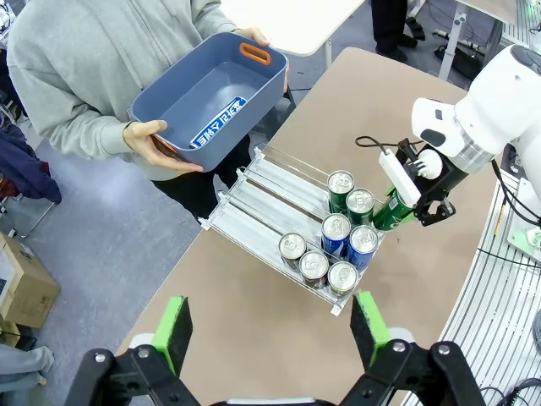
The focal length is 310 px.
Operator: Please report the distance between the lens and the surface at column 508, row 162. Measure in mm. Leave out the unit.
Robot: 1542
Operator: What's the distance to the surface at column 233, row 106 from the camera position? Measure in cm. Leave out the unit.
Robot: 59.5
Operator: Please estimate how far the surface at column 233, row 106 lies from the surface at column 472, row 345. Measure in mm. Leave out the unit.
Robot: 824
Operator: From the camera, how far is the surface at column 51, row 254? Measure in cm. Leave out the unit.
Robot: 183.6
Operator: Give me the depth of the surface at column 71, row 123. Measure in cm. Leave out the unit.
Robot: 52.2
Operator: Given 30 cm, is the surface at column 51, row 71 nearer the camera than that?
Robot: No
